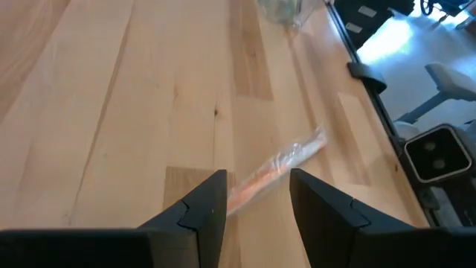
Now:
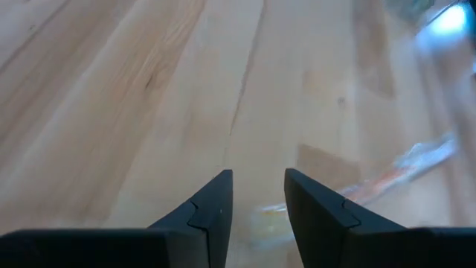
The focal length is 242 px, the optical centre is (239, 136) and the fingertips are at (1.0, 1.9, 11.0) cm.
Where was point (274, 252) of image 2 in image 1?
out of view
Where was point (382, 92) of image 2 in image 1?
[258, 97]
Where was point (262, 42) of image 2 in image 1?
[125, 64]
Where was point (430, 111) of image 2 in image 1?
[305, 108]
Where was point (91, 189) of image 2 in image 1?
out of view
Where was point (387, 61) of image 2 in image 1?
[264, 68]
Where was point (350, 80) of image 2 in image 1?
[225, 88]
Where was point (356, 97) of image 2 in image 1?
[232, 106]
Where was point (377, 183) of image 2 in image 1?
[245, 190]
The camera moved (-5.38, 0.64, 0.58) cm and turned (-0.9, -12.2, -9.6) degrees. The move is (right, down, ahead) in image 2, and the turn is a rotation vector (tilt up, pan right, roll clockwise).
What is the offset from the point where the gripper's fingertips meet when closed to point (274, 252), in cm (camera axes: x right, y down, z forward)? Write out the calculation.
Same point in image 1: out of view, so can't triangulate
Depth ≈ 12.2 cm
Right of the camera = (x − centre x) × depth ÷ focal length = (274 − 239) × 12.2 ÷ 242 = 1.8 cm
Down from the camera = (y − centre y) × depth ÷ focal length = (252 − 136) × 12.2 ÷ 242 = 5.8 cm
From the fingertips = (right, down, depth) − fingertips = (1.8, 5.8, 12.2) − (1.0, 1.9, 11.0) = (0.8, 3.9, 1.2) cm
Between the fingers? no
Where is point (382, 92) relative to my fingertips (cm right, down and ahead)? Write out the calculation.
Same point in image 1: (258, 97)
Lens distortion: small
Corrected for the turn = (258, 97) rotated by (0.9, 12.2, 9.6) degrees = (318, 100)
Parallax in x = 318 − 382 = -64 px
Pixels from centre = 318 − 239 = 79 px
Depth = (focal length × move right − pixels from centre × move ahead) ÷ parallax = (242 × (-5.38) − 79 × 0.58) ÷ (-64) = (-1301.96 − 45.82) ÷ (-64) = -1347.78 ÷ (-64) = 21.1 cm
Right of the camera = (x − centre x) × depth ÷ focal length = (382 − 239) × 21.1 ÷ 242 = 12.5 cm
Down from the camera = (y − centre y) × depth ÷ focal length = (92 − 136) × 21.1 ÷ 242 = -3.8 cm
From the fingertips = (right, down, depth) − fingertips = (12.5, -3.8, 21.1) − (1.0, 1.9, 11.0) = (11.5, -5.7, 10.1) cm
Between the fingers? no
